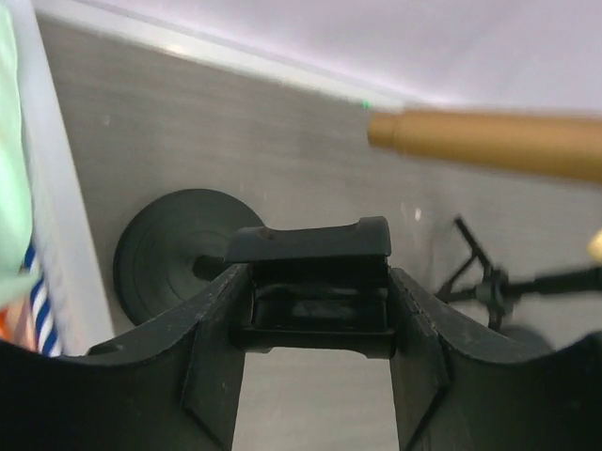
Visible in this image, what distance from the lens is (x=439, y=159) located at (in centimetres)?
22.3

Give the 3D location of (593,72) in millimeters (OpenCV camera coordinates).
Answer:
(302, -158, 400)

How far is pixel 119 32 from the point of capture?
1.060 ft

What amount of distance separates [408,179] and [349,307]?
0.971ft

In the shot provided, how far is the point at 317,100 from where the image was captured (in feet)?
1.246

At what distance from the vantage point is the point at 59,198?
18.9cm

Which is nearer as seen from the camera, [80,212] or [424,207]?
[80,212]

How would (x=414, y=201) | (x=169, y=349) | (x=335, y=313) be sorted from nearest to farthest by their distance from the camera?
(x=169, y=349) < (x=335, y=313) < (x=414, y=201)

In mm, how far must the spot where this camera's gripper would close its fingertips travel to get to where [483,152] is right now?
116

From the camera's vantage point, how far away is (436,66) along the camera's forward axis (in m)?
0.401

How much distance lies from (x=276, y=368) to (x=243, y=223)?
113mm

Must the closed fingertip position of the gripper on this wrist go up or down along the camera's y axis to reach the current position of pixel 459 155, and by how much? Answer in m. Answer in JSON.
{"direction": "up", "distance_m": 0.056}

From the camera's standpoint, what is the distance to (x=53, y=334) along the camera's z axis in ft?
0.689

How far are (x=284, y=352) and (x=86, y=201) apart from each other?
0.179m

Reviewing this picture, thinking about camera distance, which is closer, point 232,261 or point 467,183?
point 232,261

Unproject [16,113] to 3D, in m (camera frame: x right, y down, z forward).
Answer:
(-0.138, -0.055, 0.204)

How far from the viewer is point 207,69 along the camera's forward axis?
343 mm

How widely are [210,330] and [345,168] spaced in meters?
0.295

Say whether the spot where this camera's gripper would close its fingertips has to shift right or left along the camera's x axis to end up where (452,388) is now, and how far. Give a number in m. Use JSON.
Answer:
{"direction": "right", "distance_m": 0.021}

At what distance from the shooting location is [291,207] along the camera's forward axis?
0.344 metres

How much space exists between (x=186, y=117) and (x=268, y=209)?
0.318ft

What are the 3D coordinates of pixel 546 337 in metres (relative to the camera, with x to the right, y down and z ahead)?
(0.263, 0.121, 0.418)

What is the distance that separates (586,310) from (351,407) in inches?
13.07

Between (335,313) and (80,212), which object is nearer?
(335,313)

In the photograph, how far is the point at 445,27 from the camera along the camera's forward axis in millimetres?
351

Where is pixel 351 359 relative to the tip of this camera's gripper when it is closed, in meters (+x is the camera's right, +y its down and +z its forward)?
(0.036, 0.092, 0.184)

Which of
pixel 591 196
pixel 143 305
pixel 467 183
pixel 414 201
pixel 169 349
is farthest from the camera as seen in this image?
pixel 591 196
